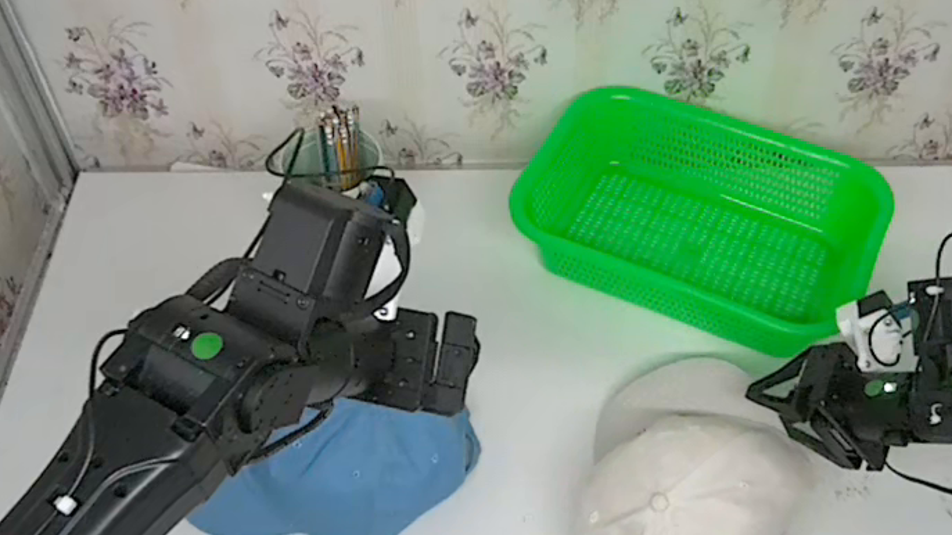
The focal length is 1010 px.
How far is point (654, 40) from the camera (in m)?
1.149
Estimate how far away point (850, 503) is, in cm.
95.6
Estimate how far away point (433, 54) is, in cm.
115.4
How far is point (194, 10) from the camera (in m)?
1.109
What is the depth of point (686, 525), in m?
0.796
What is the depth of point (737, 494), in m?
0.813
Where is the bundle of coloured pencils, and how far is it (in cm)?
(340, 129), 102.2 cm
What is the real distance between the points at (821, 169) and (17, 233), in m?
0.911
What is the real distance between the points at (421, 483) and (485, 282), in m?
0.287
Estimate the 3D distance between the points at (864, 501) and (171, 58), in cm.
87.4
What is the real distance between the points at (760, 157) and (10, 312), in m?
0.868
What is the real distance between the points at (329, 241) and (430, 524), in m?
0.463
